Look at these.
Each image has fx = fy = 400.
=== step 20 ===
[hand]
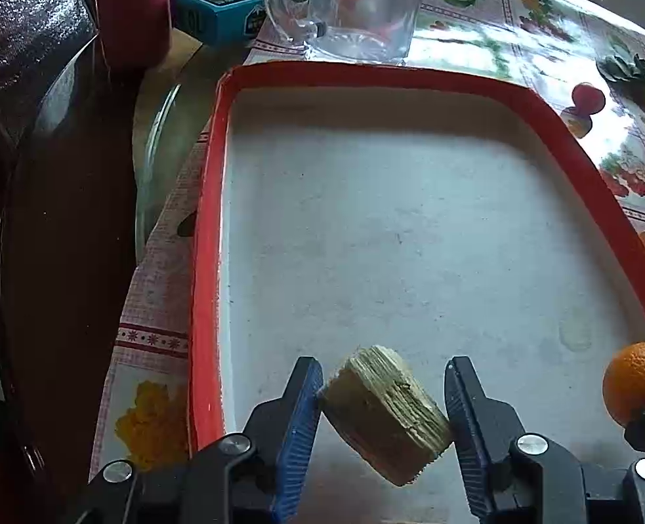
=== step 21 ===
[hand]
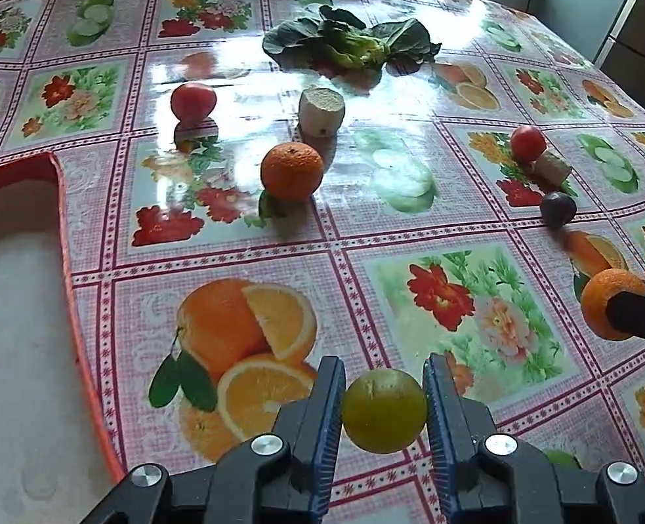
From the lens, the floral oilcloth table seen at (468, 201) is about 264 mm away.
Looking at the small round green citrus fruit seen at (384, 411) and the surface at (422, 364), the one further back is the surface at (422, 364).
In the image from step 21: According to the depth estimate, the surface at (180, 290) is 192 mm from the camera.
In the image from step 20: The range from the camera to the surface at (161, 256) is 172 mm.
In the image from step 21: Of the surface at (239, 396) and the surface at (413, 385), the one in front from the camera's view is the surface at (413, 385).
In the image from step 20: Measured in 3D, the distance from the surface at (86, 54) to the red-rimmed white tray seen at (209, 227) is 374 mm.
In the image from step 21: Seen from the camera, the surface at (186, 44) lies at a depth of 329 mm.
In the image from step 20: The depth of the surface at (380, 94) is 235 mm.
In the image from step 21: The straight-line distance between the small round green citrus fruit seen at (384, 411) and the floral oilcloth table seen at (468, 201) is 200 mm.
